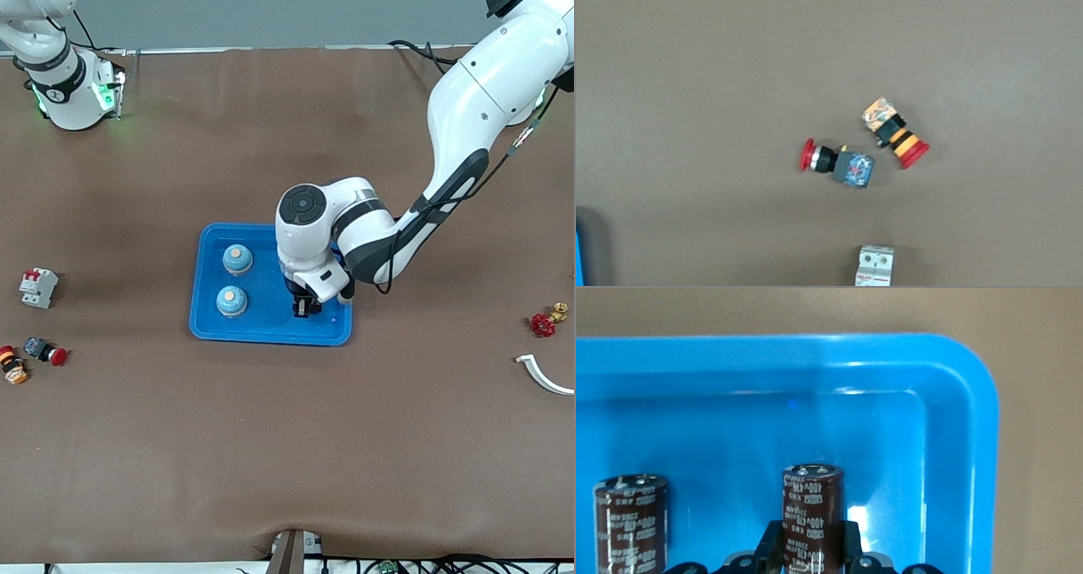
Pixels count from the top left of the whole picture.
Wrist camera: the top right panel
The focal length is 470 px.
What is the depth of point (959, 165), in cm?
53.3
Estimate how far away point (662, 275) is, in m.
0.56
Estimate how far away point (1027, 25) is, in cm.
51.2
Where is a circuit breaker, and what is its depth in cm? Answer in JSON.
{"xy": [874, 282], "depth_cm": 48.6}
